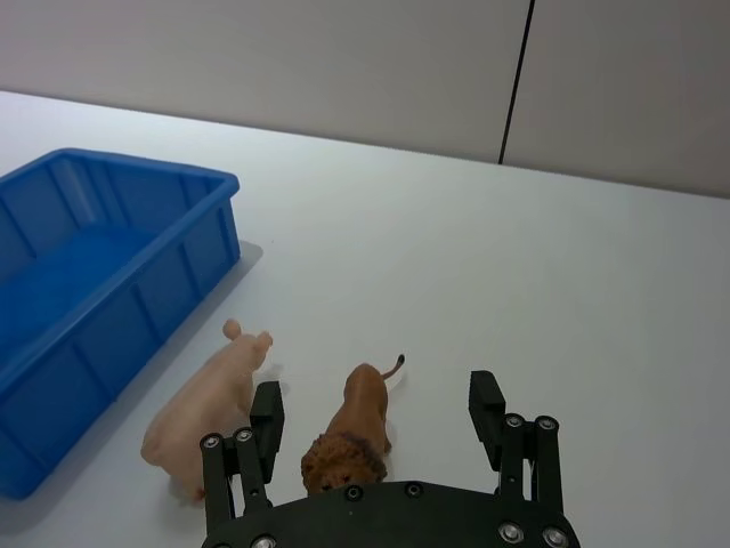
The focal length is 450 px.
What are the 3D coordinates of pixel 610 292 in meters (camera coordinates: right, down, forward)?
(0.194, 0.014, 0.348)

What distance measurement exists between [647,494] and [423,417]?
0.12 meters

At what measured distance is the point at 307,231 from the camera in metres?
0.42

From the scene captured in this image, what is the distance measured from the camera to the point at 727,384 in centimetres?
28.3

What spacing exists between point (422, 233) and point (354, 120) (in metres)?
0.22

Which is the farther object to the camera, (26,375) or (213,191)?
(213,191)

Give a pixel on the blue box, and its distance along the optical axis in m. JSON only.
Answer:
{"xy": [104, 287], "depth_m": 0.249}

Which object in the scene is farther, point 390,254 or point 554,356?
point 390,254

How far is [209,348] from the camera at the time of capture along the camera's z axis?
1.006 feet

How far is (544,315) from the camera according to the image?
0.33 metres

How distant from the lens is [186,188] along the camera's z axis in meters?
0.36

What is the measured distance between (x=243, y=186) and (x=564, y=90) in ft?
1.14

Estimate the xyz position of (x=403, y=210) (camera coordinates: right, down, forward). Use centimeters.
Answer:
(4.0, -6.3, 44.3)

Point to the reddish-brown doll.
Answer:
(362,426)

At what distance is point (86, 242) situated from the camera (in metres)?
0.40

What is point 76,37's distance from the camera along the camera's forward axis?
1.963 ft

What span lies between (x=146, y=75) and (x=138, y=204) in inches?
12.43

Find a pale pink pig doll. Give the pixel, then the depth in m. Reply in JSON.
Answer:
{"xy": [213, 417], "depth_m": 0.218}

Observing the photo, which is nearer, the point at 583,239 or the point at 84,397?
the point at 84,397

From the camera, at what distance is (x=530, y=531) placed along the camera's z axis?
3.92 inches
